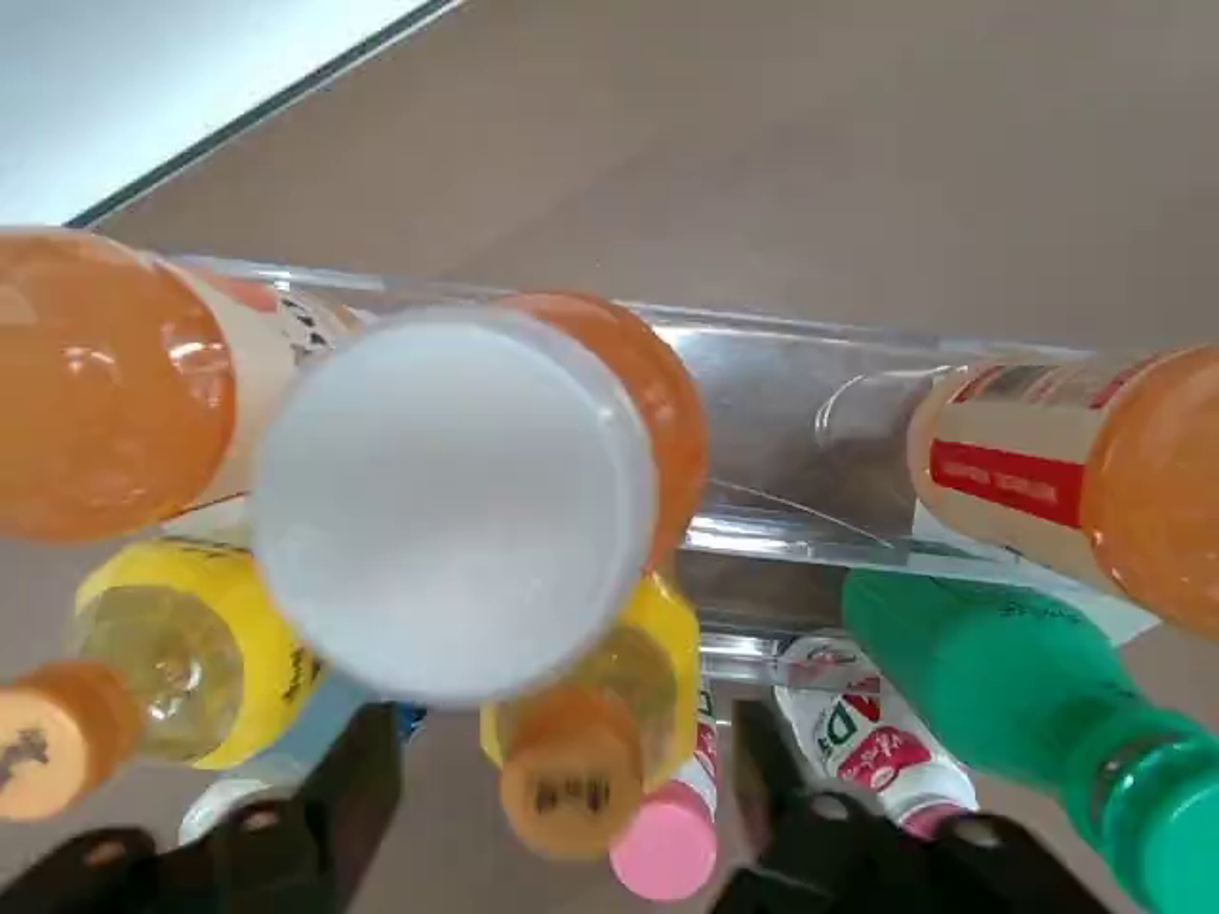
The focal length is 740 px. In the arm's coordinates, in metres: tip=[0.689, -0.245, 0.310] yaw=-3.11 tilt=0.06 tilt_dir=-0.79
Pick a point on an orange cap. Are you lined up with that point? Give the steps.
Orange cap: pixel (69, 718)
Going straight down, the gripper lands at: (571, 718)
Gap right in the picture ~ -0.103 m
Gap up in the picture ~ 0.002 m
Picture right, in the arm's axes = (cos(yaw), sin(yaw)) = (cos(-3.11), sin(-3.11)) = (-1.000, -0.032)
Picture up, in the arm's axes = (-sin(yaw), cos(yaw)) = (0.032, -1.000)
Move = gap right * picture right + gap up * picture up = -0.103 * (-1.000, -0.032) + 0.002 * (0.032, -1.000) = (0.103, 0.001) m
Goal = tip + move = (0.689, -0.245) + (0.103, 0.001) = (0.792, -0.244) m
Length of the move = sqrt(0.103**2 + 0.001**2) = 0.103 m
Lined up (within 0.02 m)? 0.103 >= 0.02, so no
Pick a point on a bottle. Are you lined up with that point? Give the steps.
Bottle: pixel (1021, 686)
Going straight down, the gripper lands at: (571, 718)
Gap right in the picture ~ 0.131 m
Gap up in the picture ~ -0.021 m (measured parallel to the ground, though from here the point appears above the landing spot)
Picture right, in the arm's axes = (cos(yaw), sin(yaw)) = (cos(-3.11), sin(-3.11)) = (-1.000, -0.032)
Picture up, in the arm's axes = (-sin(yaw), cos(yaw)) = (0.032, -1.000)
Move = gap right * picture right + gap up * picture up = 0.131 * (-1.000, -0.032) + (-0.021) * (0.032, -1.000) = (-0.132, 0.017) m
Goal = tip + move = (0.689, -0.245) + (-0.132, 0.017) = (0.557, -0.228) m
Length of the move = sqrt((-0.132)**2 + 0.017**2) = 0.133 m
Lined up (within 0.02 m)? 0.133 >= 0.02, so no
